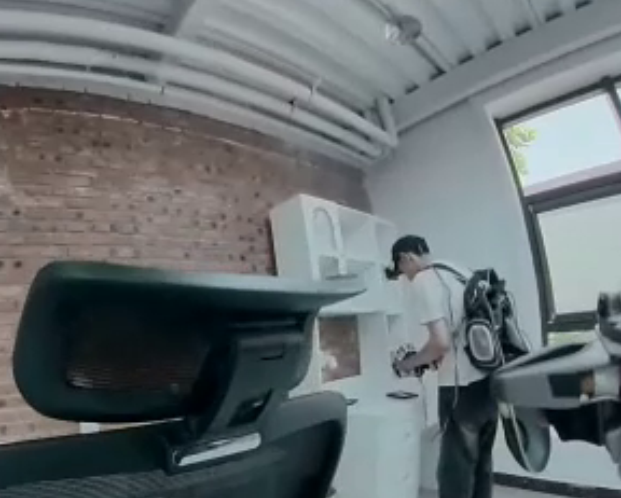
Query: From the camera's point of view, is the spot at (x=348, y=98) or the spot at (x=147, y=199) farther away?
Result: The spot at (x=348, y=98) is the farther one.
Query: How much distance lies between the spot at (x=348, y=98) and the spot at (x=160, y=253), point to point?
Result: It's about 205 cm.
Query: What distance is there between the spot at (x=147, y=199) and the spot at (x=371, y=322)?
Result: About 169 cm apart.
Query: whether the spot at (x=231, y=171) is farther from the viewer than the spot at (x=160, y=253)
Result: yes
Query: Estimate the distance from the camera to the spot at (x=371, y=322).
Result: 239 cm from the camera.
Query: Work out how far the spot at (x=365, y=438) is from the spot at (x=231, y=171).
Result: approx 169 cm
